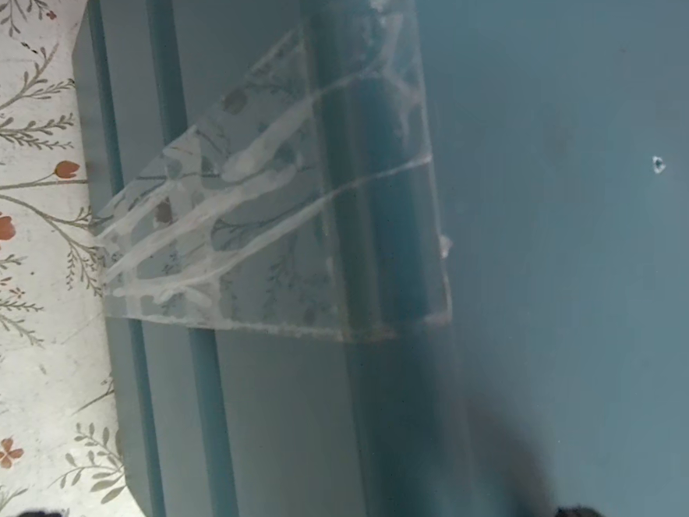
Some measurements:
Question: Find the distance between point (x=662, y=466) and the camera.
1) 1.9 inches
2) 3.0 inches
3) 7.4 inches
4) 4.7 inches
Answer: 4

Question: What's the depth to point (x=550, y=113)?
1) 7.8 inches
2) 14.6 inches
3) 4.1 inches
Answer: 3

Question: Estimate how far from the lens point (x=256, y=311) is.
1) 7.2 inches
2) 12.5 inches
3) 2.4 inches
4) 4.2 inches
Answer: 4

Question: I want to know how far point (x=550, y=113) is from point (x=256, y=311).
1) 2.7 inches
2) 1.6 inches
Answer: 1

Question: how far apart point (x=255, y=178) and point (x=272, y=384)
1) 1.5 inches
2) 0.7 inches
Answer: 1

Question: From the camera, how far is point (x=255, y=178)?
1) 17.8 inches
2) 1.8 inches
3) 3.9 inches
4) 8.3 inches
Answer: 3

